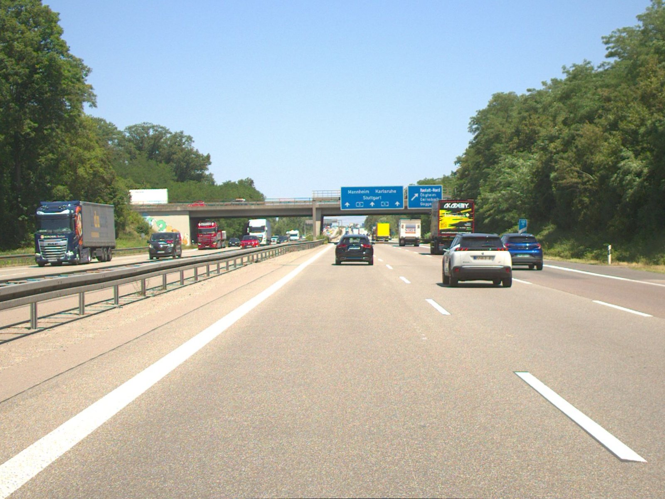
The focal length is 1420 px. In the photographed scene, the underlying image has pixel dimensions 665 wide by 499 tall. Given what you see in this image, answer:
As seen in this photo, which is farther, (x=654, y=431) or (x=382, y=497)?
(x=654, y=431)

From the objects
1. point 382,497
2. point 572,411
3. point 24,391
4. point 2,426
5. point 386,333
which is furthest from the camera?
point 386,333

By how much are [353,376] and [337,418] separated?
10.9 feet

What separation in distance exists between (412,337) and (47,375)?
704cm

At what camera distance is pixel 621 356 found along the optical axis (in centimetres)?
1778

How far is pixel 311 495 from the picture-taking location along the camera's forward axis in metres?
8.27

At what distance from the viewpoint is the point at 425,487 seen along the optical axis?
8.52 metres

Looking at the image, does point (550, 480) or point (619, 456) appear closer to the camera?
point (550, 480)

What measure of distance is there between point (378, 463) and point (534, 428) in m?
2.23

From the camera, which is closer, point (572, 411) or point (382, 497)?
point (382, 497)

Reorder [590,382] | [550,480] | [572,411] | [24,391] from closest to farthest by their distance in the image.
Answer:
[550,480], [572,411], [24,391], [590,382]

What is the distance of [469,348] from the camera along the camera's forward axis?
18629 millimetres

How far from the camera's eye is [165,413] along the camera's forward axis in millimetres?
12034

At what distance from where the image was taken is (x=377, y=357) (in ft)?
56.9

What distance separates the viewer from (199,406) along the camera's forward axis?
12396 millimetres

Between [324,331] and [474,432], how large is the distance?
10746 millimetres

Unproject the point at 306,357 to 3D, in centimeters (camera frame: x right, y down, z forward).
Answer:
(-32, 130, 1735)

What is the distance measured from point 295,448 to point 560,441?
1.99 m

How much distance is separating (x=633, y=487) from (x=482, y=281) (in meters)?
30.3

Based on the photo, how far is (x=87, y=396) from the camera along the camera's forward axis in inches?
518

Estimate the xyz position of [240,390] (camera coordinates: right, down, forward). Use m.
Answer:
(-0.89, 1.35, 13.77)

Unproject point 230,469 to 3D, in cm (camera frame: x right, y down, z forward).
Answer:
(-66, 141, 923)

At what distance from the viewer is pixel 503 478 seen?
8.91m
